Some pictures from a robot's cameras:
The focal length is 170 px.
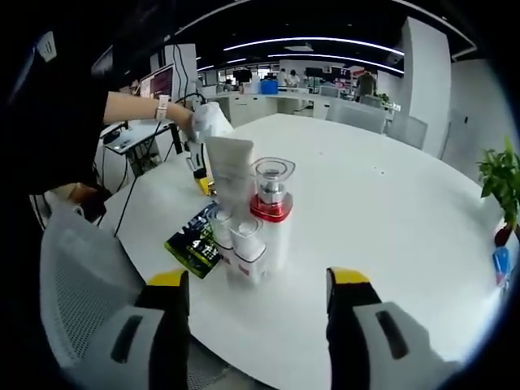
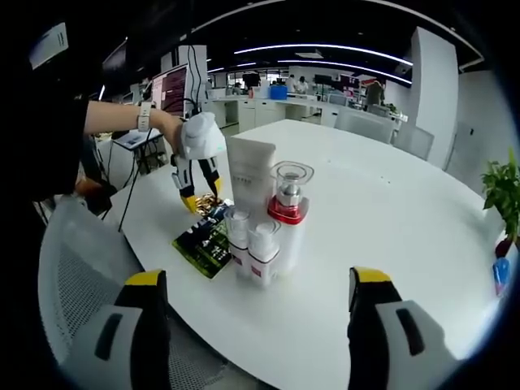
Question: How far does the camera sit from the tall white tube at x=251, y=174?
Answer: 17.5 cm

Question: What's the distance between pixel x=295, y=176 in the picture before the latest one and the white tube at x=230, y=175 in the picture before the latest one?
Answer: 30.1 cm

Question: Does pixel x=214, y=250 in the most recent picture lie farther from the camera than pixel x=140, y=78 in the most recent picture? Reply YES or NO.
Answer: NO

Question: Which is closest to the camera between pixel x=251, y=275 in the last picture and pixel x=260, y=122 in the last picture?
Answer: Pixel x=251, y=275 in the last picture

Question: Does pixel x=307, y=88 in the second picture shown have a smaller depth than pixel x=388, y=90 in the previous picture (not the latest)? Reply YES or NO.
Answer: NO

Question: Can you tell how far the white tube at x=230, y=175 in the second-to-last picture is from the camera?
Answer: 17.0 cm

